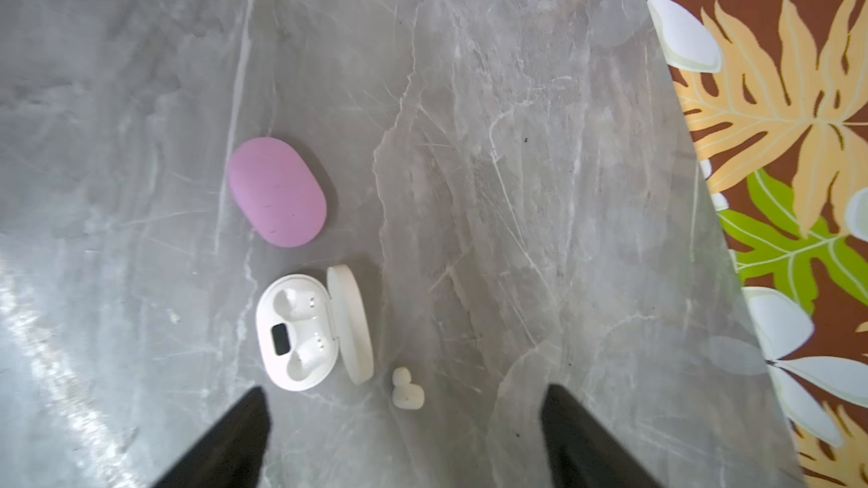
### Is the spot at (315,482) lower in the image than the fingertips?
yep

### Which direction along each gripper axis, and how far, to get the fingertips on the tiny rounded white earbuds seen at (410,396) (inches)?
right 0.3 in, down 4.3 in, forward 3.3 in

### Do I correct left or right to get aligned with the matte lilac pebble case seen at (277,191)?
left

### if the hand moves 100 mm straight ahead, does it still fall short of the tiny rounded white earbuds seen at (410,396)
nope

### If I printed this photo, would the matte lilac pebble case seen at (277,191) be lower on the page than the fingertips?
nope

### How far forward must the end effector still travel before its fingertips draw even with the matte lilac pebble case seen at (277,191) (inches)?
4.2 in

